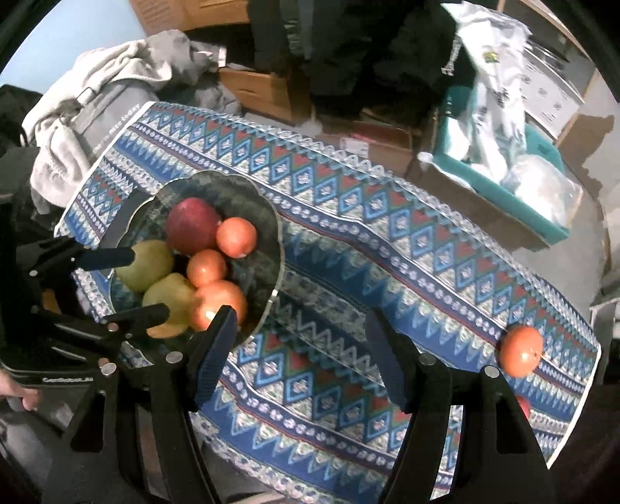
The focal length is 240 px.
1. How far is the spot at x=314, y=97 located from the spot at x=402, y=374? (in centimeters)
84.3
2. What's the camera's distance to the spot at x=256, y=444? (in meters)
0.188
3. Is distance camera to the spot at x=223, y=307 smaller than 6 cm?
No.
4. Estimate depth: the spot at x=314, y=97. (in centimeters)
69.5
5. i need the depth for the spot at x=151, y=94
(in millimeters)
421
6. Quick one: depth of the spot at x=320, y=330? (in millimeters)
226
